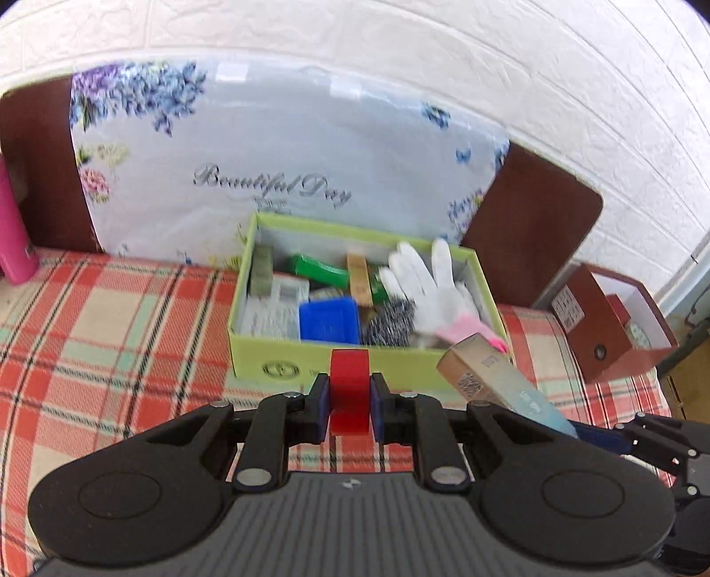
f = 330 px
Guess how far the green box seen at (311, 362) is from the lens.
Depth: 11.3 inches.
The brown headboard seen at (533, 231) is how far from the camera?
Roughly 15.5 inches from the viewpoint.
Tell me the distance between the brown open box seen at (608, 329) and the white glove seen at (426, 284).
The distance is about 12.7 inches.
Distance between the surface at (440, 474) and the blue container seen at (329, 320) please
That's roughly 9.5 inches.
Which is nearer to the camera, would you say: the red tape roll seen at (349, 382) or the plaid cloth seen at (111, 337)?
Looks like the red tape roll.
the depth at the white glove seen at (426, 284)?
Roughly 14.5 inches.
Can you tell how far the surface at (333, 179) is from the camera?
12.9 inches.
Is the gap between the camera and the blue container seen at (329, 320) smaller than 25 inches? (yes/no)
Yes
